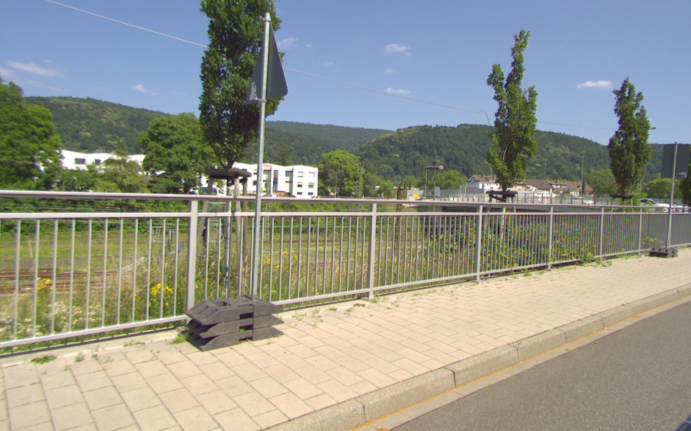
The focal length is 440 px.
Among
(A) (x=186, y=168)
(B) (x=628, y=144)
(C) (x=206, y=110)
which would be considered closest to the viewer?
(C) (x=206, y=110)

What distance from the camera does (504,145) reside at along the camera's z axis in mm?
10774

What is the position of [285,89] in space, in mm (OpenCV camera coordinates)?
(-545, -1108, 4017)

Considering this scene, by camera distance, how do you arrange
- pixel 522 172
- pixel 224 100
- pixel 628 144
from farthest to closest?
pixel 628 144
pixel 522 172
pixel 224 100

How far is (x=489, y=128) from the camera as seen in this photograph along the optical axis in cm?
1092

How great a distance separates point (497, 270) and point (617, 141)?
1006 centimetres

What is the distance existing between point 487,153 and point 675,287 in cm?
460

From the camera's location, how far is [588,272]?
28.2 ft

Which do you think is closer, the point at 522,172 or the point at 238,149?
the point at 238,149

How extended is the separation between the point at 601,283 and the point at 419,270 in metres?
3.02

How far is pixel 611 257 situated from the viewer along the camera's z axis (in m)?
11.1

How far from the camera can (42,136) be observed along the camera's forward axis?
7151 cm

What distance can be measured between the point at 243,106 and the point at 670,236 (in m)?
13.6

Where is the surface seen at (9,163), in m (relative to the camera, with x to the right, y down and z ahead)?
(-51.79, -7.71, 67.66)

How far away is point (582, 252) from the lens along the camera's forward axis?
32.7 feet

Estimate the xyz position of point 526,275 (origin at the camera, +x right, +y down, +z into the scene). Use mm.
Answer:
(3268, 1040, 8071)

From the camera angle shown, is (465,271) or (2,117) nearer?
(465,271)

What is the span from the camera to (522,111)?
10419 mm

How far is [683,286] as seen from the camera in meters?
7.73

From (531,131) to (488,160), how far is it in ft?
4.02

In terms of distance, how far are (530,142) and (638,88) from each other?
7209 millimetres

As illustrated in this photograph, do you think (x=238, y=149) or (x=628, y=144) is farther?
(x=628, y=144)

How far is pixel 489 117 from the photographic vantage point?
35.8 feet
